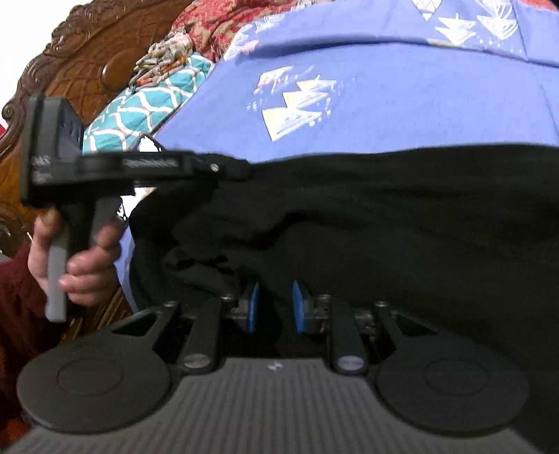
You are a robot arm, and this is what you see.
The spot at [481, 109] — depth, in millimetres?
178 mm

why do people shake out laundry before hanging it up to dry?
It loosens wrinkles and helps the fabric dry more evenly.

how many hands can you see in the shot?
just one

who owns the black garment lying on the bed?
I can't tell who owns it from a photo.

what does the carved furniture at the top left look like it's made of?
dark wood

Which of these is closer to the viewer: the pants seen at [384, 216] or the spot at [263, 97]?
the pants seen at [384, 216]

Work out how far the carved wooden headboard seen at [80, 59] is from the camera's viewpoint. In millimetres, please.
598 mm

